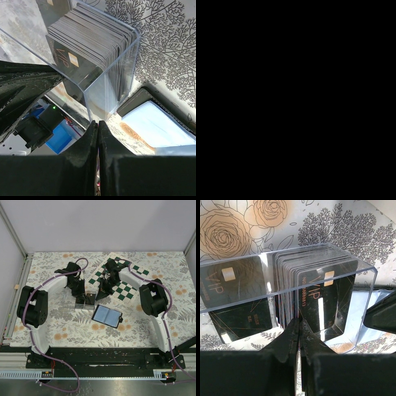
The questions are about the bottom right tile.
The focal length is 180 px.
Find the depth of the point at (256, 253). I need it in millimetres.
about 149 millimetres
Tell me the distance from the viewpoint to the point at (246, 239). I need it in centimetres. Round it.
about 14 centimetres
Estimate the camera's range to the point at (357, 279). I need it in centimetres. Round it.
about 22 centimetres
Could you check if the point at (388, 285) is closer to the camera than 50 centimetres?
yes
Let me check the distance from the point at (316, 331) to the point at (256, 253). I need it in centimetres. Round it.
about 9 centimetres
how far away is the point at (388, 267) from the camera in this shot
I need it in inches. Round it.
about 9 inches
